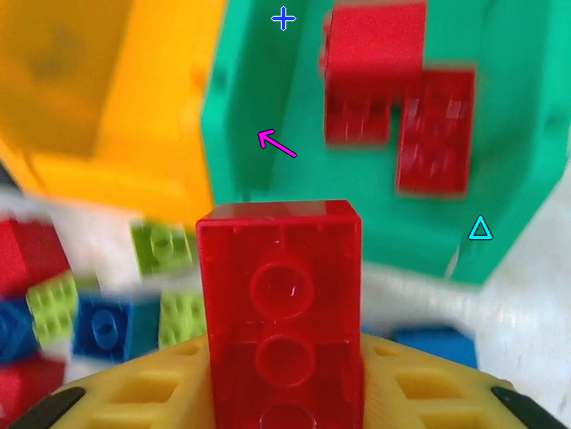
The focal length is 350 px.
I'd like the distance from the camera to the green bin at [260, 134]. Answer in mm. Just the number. 166
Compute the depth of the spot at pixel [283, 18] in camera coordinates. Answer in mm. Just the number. 165
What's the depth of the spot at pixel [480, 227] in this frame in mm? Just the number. 139
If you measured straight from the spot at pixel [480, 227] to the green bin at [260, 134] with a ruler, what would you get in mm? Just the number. 103
